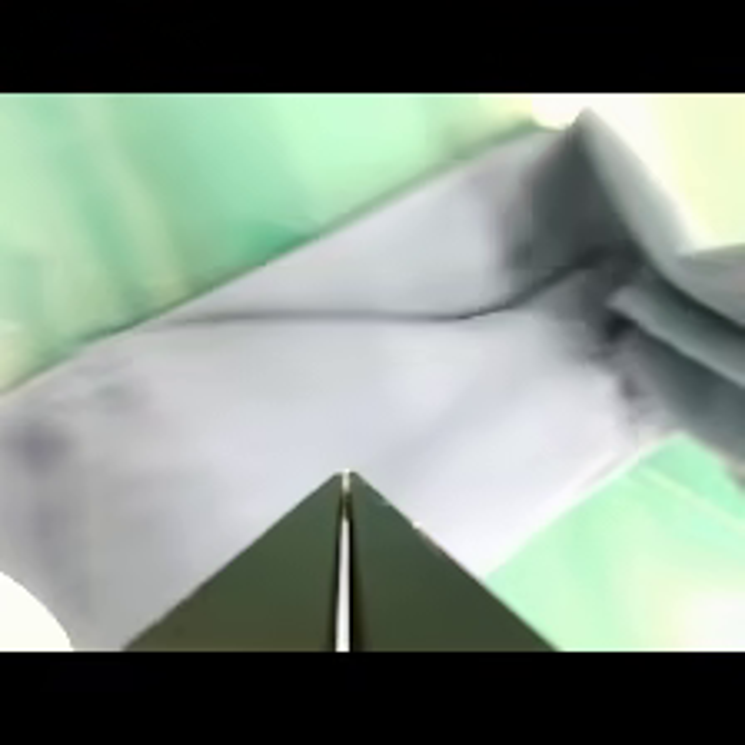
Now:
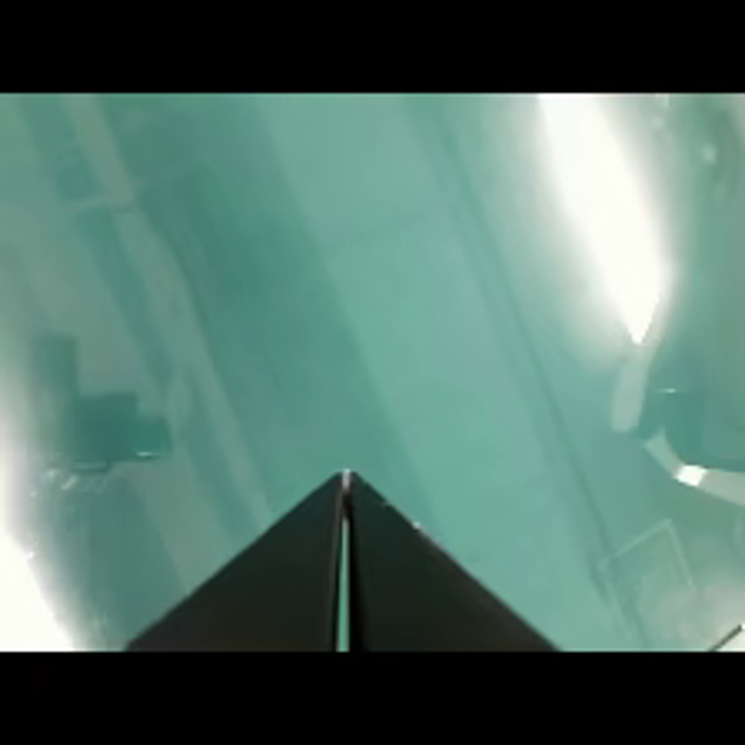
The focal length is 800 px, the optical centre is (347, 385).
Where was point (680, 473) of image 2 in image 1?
out of view
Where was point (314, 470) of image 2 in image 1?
hidden
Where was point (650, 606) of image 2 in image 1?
out of view
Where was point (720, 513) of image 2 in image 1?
out of view
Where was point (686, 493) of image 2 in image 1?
out of view
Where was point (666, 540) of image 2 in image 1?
out of view
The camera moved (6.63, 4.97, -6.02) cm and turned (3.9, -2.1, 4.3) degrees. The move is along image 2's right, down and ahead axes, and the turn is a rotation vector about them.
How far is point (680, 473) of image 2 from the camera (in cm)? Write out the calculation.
Match in image 1: out of view, so can't triangulate
Depth ≈ 51.8 cm
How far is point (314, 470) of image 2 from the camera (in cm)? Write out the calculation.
Match in image 1: hidden, so can't triangulate
Depth ≈ 40.9 cm
